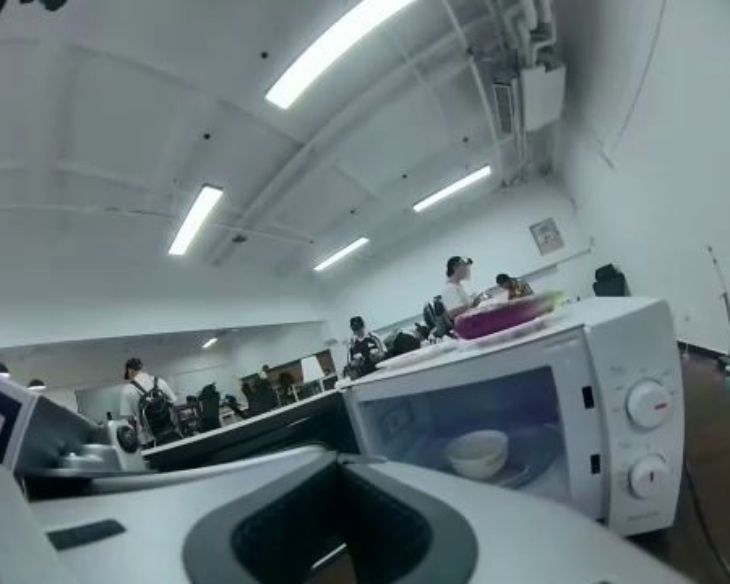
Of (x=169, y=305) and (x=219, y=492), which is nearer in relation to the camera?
(x=219, y=492)

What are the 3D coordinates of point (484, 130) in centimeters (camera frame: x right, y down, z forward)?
(166.6, -227.1, 305.9)

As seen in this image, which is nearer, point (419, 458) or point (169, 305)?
point (419, 458)

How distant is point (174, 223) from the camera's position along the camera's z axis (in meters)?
2.841

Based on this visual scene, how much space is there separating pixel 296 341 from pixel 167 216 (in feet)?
10.932

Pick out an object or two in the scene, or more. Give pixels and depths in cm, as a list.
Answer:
- small white bowl (476,451): 32.4 cm

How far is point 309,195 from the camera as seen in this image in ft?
11.492

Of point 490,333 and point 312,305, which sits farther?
point 312,305

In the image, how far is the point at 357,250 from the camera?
5192mm

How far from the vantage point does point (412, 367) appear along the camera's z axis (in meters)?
0.338

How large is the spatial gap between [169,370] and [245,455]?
4801 millimetres

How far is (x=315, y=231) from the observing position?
14.305 feet

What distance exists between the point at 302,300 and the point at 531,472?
5013 millimetres

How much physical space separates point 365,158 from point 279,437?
11.648ft

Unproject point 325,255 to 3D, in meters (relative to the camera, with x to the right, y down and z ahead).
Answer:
(-0.797, -0.753, 4.960)

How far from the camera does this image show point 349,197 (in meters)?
3.850

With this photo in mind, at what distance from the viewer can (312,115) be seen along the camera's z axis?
2.471 metres

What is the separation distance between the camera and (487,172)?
3.293 metres
